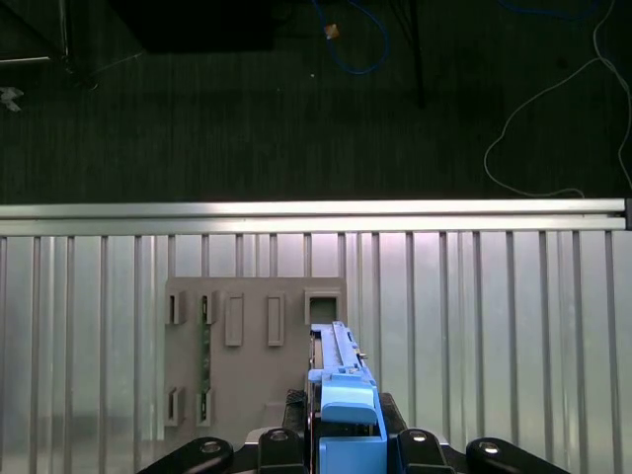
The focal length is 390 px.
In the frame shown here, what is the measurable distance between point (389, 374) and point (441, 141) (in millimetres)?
1035

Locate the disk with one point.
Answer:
(334,357)

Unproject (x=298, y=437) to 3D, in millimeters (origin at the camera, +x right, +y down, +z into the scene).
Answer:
(-5, 54, 108)

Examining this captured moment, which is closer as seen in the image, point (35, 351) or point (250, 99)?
point (35, 351)

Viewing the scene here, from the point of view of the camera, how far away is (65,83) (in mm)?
1289

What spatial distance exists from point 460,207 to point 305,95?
0.977 meters

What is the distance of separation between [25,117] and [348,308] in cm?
139.0

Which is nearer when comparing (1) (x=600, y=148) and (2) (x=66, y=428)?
(2) (x=66, y=428)

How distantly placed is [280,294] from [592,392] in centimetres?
38.5

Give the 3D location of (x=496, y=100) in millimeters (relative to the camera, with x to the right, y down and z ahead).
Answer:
(608, -479, 1308)

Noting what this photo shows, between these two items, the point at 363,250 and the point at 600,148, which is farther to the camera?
the point at 600,148

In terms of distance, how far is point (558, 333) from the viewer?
45.8 cm

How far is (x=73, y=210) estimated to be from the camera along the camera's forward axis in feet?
1.489

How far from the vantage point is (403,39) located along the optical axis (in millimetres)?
1310

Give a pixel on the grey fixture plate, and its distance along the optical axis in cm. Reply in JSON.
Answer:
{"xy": [252, 375], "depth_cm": 43.8}

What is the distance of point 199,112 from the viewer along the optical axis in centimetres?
129.7

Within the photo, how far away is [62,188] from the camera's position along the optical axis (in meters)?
1.282

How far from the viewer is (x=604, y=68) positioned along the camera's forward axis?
1323mm

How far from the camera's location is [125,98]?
4.245 feet
